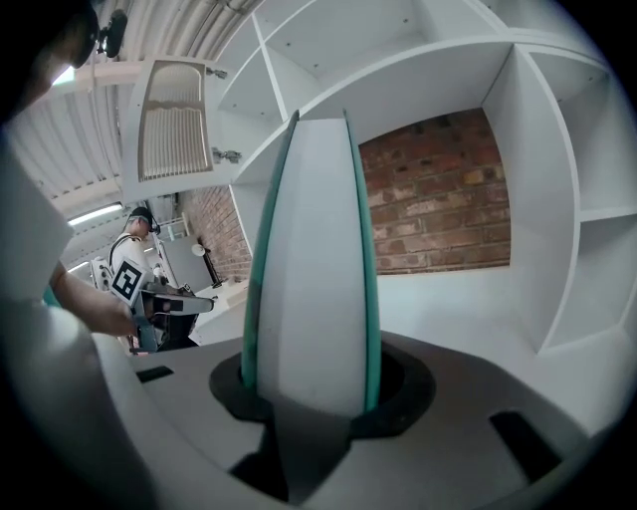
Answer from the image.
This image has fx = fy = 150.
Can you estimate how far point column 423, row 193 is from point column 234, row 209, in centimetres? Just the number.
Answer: 115.4
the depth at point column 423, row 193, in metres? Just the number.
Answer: 0.390
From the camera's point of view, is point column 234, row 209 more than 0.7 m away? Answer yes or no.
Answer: Yes
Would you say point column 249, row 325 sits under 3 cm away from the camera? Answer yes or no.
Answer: No
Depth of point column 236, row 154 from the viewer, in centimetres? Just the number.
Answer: 40.6
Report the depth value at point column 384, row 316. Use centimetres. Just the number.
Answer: 39.1
